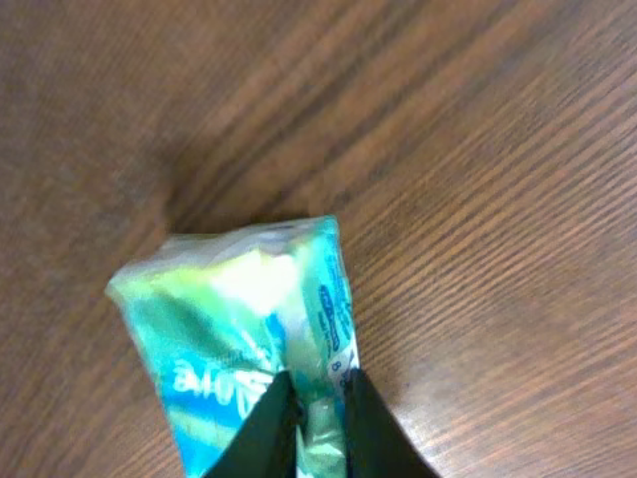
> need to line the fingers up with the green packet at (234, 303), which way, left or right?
My answer: left.
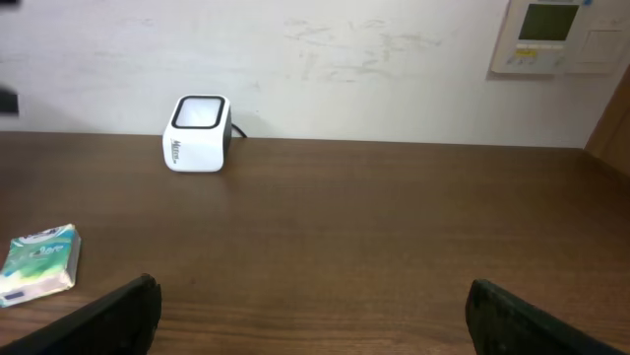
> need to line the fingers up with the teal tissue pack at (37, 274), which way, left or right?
My answer: left.
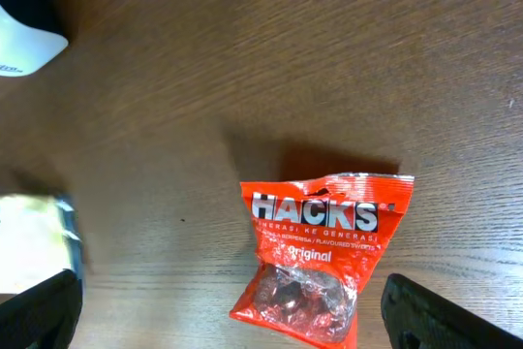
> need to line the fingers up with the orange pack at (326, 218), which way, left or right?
My answer: right.
